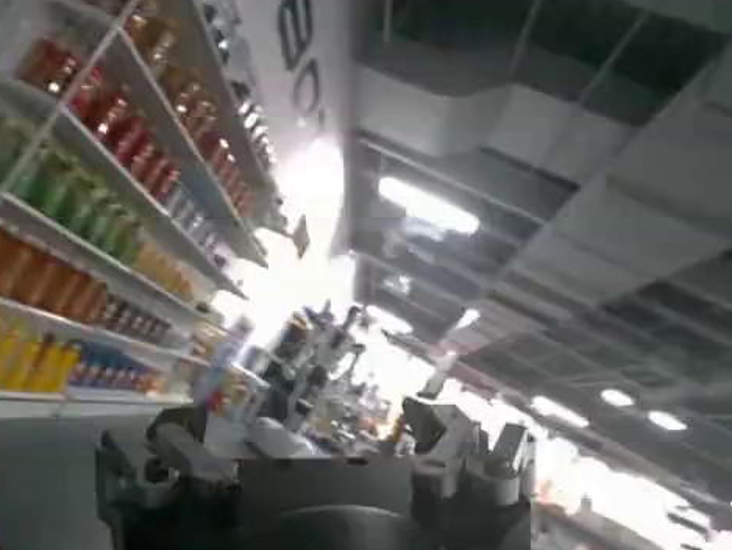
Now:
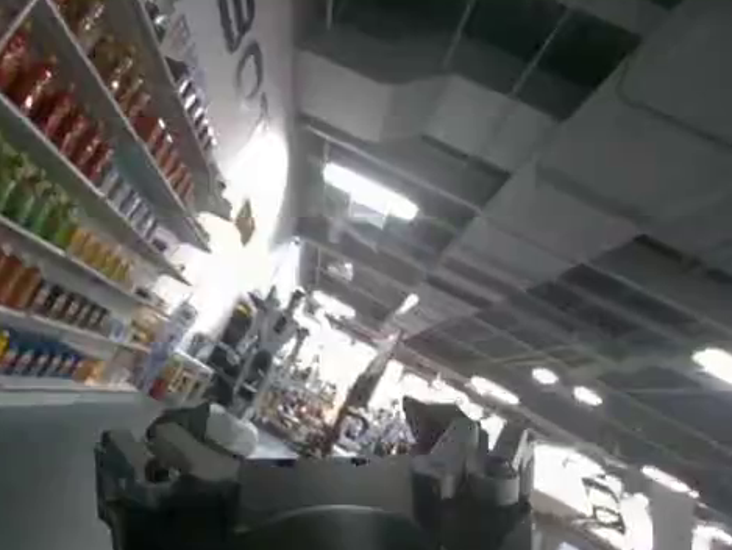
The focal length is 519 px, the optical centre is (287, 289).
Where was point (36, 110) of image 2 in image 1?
[109, 136]
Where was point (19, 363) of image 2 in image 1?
[88, 375]
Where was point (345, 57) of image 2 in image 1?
[403, 71]
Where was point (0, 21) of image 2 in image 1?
[80, 55]
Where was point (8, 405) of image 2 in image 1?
[77, 415]
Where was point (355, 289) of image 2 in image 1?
[411, 304]
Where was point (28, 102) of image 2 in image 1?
[102, 129]
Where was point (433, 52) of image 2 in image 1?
[494, 63]
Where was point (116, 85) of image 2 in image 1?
[182, 109]
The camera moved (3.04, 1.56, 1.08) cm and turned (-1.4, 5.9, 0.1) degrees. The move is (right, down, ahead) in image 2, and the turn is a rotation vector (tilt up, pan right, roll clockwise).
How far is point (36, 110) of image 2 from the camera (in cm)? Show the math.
Match in image 1: (109, 136)
Lens distortion: small
With the camera's turn undone = (109, 136) rotated by (1.4, -5.9, -0.1) degrees = (45, 116)
Disparity in x = 45 - 36 = 9 px, too small to triangulate
Depth by eye ≈ 180.8 cm
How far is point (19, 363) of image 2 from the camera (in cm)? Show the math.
Match in image 1: (88, 375)
Lens distortion: small
With the camera's turn undone = (88, 375) rotated by (1.4, -5.9, -0.1) degrees = (25, 366)
Disparity in x = 25 - 19 = 6 px, too small to triangulate
Depth by eye ≈ 275.2 cm
